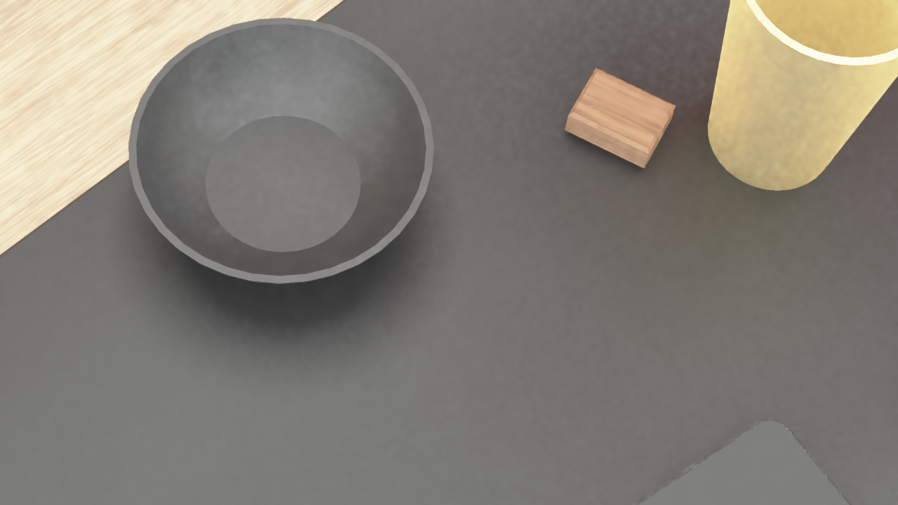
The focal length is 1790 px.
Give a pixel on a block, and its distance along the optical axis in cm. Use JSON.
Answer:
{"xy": [619, 118], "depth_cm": 72.7}

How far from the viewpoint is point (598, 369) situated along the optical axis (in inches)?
27.32

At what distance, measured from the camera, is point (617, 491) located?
672mm

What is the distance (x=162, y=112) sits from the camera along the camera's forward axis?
703mm

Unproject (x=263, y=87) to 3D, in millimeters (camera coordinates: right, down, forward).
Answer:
(-75, -67, 727)

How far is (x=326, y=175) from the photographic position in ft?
2.36

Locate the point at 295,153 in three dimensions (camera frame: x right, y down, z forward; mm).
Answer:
(-62, -40, 723)

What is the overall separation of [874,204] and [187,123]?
0.28m

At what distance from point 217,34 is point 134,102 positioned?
1.433 ft

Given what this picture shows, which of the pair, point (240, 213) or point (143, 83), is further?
point (143, 83)

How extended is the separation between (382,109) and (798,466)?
0.703 ft

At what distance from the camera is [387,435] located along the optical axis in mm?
676

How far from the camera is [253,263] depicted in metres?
0.69

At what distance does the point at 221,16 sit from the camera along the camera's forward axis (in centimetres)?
113.6

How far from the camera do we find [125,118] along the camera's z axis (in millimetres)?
1139

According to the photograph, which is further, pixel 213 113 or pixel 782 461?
pixel 213 113

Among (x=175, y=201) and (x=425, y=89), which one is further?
(x=425, y=89)

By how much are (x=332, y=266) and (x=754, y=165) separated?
6.89 inches
